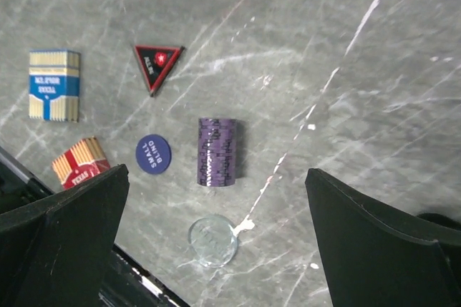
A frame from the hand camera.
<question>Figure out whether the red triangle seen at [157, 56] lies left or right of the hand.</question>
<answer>left</answer>
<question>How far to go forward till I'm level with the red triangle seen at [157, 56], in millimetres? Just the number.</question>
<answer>216</answer>
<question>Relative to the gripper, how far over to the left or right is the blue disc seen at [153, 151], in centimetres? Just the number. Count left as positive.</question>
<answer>+8.3</answer>
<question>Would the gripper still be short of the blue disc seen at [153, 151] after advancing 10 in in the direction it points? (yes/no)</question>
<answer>no</answer>
